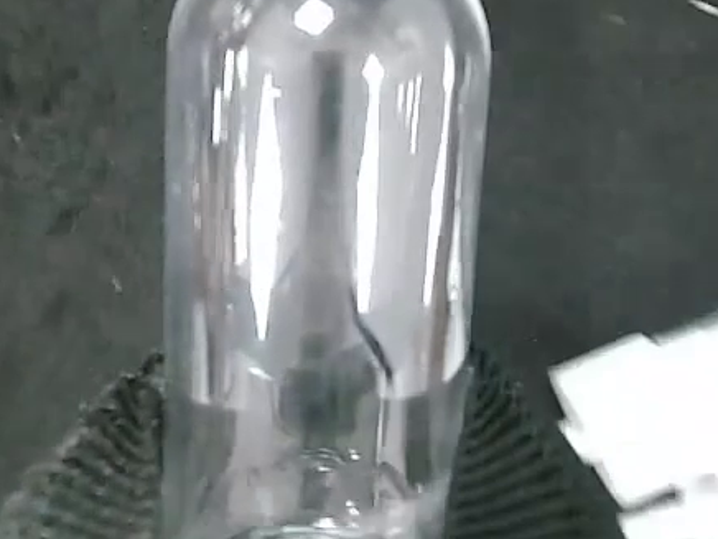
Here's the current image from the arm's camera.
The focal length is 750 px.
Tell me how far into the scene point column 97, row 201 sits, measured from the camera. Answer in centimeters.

12.9 centimeters

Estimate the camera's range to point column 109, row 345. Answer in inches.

5.3 inches

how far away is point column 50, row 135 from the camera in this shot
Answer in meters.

0.126 meters

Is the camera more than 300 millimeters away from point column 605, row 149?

No

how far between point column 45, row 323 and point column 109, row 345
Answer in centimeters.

1.2 centimeters

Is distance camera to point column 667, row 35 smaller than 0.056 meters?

No

